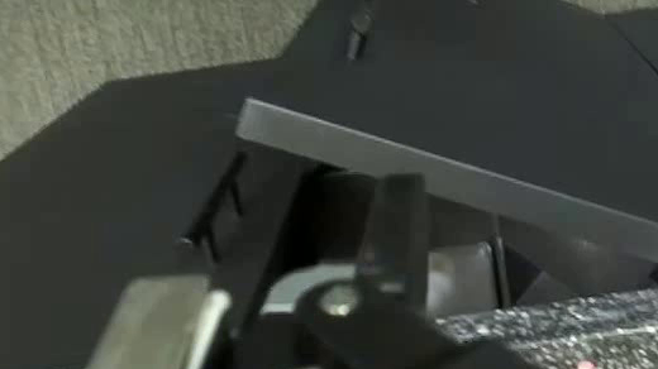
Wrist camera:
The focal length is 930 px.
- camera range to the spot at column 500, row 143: 470 mm
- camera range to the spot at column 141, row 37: 1311 mm
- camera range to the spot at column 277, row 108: 432 mm
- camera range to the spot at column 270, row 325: 121 mm
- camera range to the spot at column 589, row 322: 413 mm
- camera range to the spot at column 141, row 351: 109 mm
